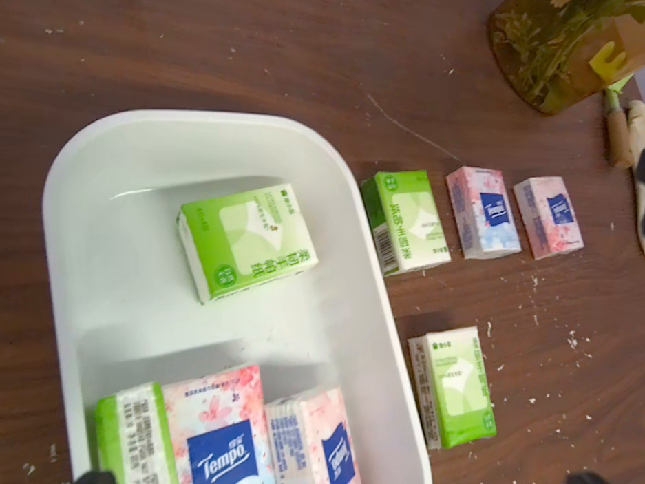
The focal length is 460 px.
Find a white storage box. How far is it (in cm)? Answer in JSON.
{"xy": [312, 325], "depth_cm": 31.2}
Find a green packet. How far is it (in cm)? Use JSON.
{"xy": [449, 377], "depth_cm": 33.2}
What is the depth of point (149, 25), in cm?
31.9
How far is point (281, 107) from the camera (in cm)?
35.7
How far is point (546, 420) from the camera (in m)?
0.410
